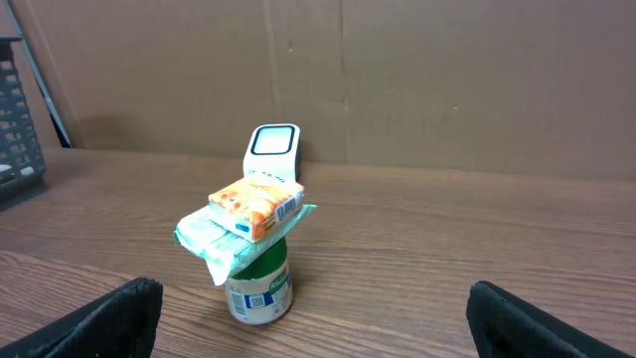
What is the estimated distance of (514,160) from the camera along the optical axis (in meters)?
0.550

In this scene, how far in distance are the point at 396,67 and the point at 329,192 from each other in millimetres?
243

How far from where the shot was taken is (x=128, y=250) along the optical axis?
0.438 m

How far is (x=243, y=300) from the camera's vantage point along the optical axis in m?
0.296

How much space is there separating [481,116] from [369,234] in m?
0.292

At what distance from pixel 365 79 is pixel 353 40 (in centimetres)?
6.9

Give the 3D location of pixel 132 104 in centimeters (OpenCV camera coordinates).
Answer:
(-45.1, -18.0, 79.1)

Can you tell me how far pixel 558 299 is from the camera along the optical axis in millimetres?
313

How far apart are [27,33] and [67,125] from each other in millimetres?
241

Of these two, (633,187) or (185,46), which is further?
(185,46)

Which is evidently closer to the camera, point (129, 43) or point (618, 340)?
point (618, 340)

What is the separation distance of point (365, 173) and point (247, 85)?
299 mm

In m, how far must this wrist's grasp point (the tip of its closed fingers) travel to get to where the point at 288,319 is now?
0.246

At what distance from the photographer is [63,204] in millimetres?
579

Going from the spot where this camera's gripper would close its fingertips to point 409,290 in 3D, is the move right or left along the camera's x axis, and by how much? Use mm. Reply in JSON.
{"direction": "right", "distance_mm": 100}

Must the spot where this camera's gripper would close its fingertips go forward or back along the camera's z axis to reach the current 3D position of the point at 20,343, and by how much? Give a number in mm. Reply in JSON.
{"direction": "back", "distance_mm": 36}

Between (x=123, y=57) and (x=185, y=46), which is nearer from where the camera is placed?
(x=185, y=46)

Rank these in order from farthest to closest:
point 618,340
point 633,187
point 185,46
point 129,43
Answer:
point 129,43 > point 185,46 > point 633,187 > point 618,340

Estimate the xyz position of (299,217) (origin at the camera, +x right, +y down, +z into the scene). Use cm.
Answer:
(-1.5, 3.8, 31.0)

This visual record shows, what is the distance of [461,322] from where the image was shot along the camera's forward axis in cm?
29.8

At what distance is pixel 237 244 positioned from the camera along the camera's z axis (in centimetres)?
25.7

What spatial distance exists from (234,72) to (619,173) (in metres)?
0.697

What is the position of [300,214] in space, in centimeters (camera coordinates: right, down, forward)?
(-1.4, 3.5, 31.1)

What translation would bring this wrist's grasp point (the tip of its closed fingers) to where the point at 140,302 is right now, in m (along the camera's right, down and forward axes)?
(-0.047, -0.001, -0.009)

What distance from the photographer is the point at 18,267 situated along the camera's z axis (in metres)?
0.420

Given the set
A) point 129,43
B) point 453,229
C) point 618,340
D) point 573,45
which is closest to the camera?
point 618,340

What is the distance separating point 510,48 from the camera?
0.485 metres
